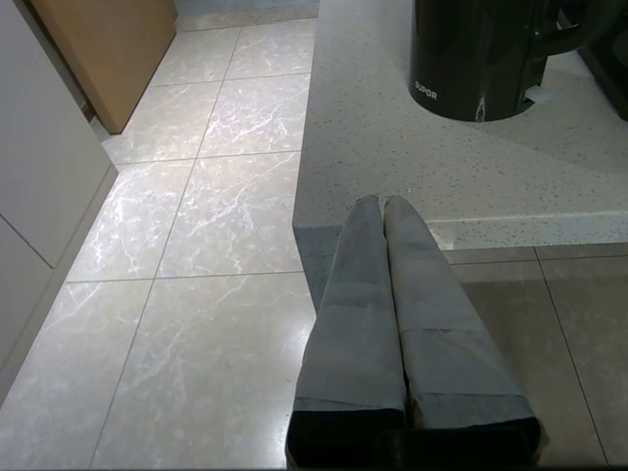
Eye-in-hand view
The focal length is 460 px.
What's the distance from my viewpoint to the kettle near [479, 45]?
=> Roughly 39.4 cm.
What's the distance from my viewpoint to the spot at pixel [549, 225]?
=> Roughly 36.6 cm.
What's the distance from my viewpoint to the spot at pixel [218, 278]?
=> Roughly 149.5 cm.
What's the distance from my viewpoint to the spot at pixel [509, 38]?
=> Roughly 38.6 cm.
What's the distance from my viewpoint to the spot at pixel [7, 410]?
=> Roughly 128.9 cm.
